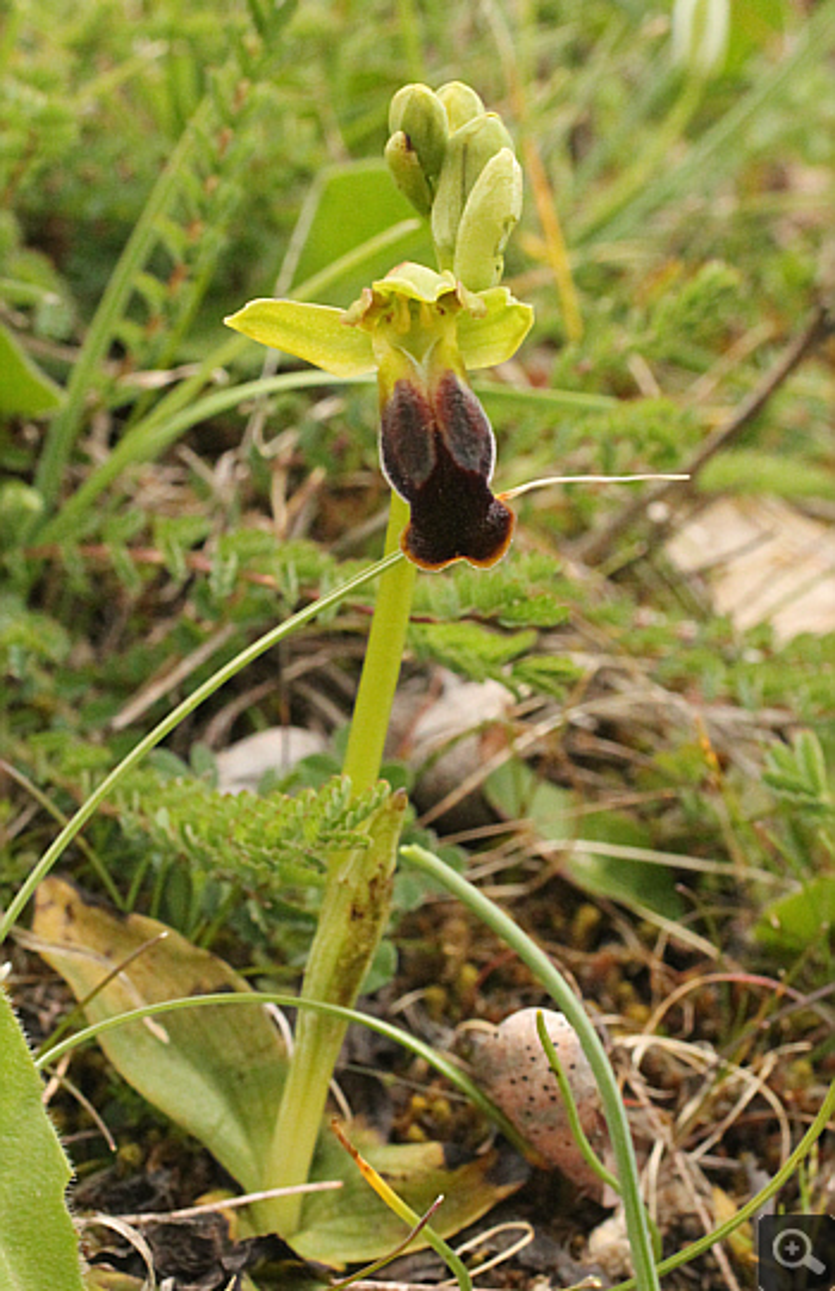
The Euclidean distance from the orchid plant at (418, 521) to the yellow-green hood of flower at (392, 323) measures 2.1 cm.
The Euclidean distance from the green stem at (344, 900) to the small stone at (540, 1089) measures 3.4 cm.
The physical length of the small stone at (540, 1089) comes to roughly 2.3 cm.
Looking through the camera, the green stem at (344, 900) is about 19.7 cm away.
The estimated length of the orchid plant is 11.7 cm.
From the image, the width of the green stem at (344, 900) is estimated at 0.6 cm.
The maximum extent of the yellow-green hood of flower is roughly 3.1 cm.
